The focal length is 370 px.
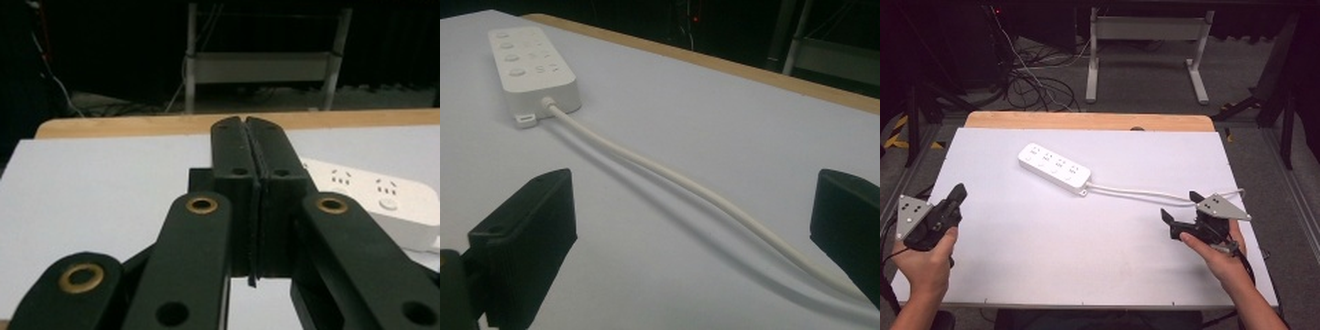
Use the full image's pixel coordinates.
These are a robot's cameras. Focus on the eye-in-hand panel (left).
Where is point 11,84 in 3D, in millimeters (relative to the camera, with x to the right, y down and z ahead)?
(-773, -296, 1332)

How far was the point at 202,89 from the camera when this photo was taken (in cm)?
236.7

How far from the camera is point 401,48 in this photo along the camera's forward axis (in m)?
2.652

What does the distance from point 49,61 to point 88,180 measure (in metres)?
1.848

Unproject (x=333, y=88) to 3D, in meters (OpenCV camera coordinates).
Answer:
(0.634, -0.431, 2.055)

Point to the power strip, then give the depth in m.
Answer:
(375, 197), 0.329 m

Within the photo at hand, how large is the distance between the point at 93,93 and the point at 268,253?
6.968ft

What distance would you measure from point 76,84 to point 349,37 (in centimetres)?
183.5

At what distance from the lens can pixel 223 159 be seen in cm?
8.7

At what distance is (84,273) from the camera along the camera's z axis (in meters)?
0.060

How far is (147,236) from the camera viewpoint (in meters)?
0.312

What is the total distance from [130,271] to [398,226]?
297 millimetres

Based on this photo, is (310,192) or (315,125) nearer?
(310,192)

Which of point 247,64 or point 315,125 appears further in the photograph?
point 247,64

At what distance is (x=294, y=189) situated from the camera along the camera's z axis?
3.10 inches

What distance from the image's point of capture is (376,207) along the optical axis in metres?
0.316

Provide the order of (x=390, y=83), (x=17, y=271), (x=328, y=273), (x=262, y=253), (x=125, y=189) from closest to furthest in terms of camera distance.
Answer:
(x=328, y=273)
(x=262, y=253)
(x=17, y=271)
(x=125, y=189)
(x=390, y=83)

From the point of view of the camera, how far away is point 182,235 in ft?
0.214
